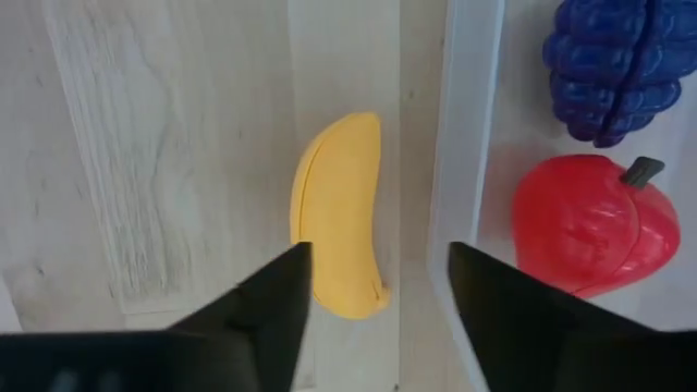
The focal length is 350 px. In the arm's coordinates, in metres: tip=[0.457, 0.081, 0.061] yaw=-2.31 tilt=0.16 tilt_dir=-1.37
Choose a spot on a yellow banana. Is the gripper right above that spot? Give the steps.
Yellow banana: pixel (334, 186)
Where the gripper would land: (367, 225)
Gap right in the picture ≈ -0.013 m
Gap up in the picture ≈ 0.018 m
Picture right, in the arm's axes = (cos(yaw), sin(yaw)) = (cos(-2.31), sin(-2.31)) = (-0.674, -0.739)
Picture up, in the arm's axes = (-sin(yaw), cos(yaw)) = (0.739, -0.674)
Move = gap right * picture right + gap up * picture up = -0.013 * (-0.674, -0.739) + 0.018 * (0.739, -0.674) = (0.022, -0.003) m
New position = tip + move = (0.457, 0.081) + (0.022, -0.003) = (0.479, 0.078) m
Distance to move = sqrt(0.022^2 + (-0.003)^2) = 0.022 m
Lined up (within 0.02 m)? 0.022 >= 0.02, so no
